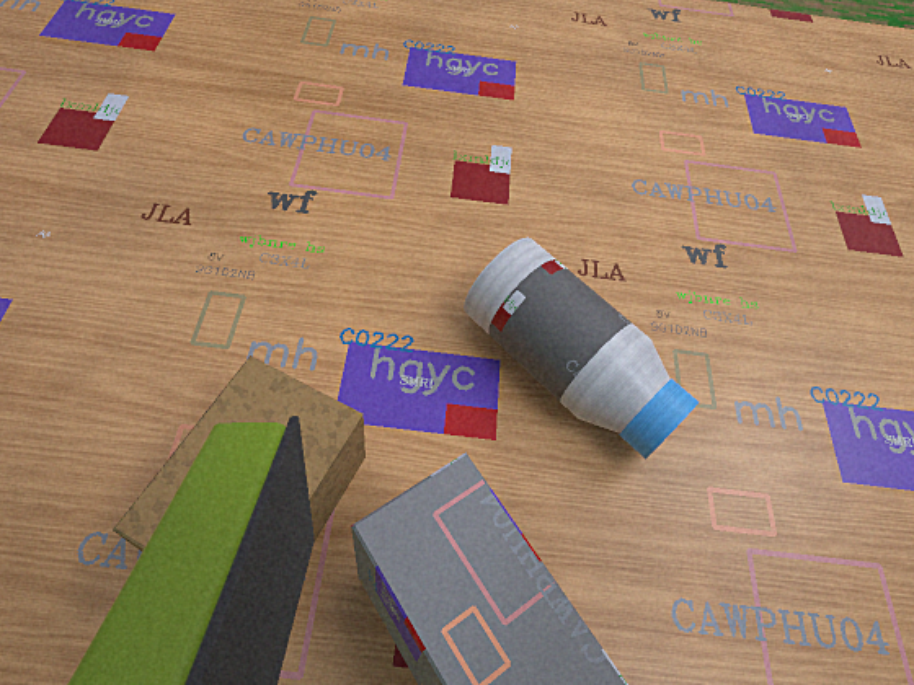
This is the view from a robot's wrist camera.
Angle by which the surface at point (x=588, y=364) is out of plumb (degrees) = 51
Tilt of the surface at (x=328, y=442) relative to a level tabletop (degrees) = 1
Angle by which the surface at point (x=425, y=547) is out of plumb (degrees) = 90
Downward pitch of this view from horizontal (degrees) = 60
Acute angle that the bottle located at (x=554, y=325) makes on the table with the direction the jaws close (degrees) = 47
